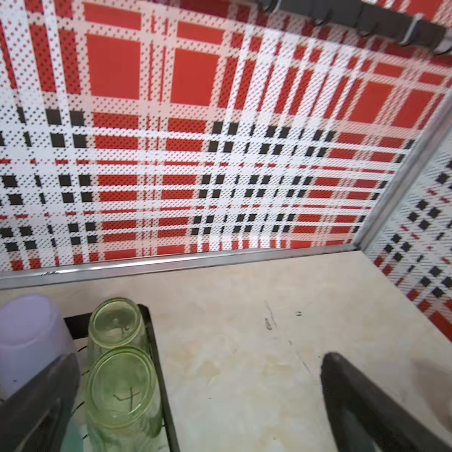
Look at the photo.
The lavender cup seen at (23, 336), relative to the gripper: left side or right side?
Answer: left
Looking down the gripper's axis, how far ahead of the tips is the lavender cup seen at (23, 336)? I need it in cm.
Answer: 11
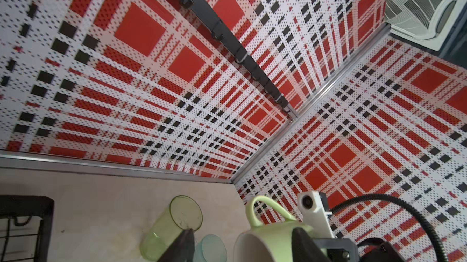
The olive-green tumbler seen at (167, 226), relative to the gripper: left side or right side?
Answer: left
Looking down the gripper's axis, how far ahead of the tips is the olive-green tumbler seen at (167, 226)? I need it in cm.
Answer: 18
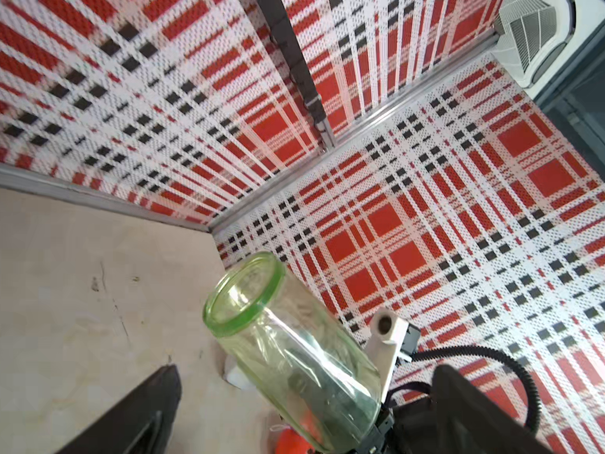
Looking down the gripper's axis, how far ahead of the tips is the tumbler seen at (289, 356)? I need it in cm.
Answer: 4
